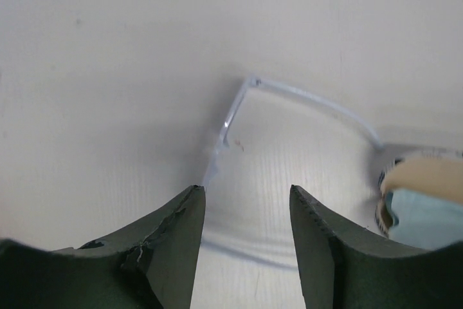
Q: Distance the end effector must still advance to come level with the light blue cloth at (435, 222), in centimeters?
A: 3.9 centimeters from the fingertips.
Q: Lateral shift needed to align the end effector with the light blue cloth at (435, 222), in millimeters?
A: Around 177 millimeters to the right.
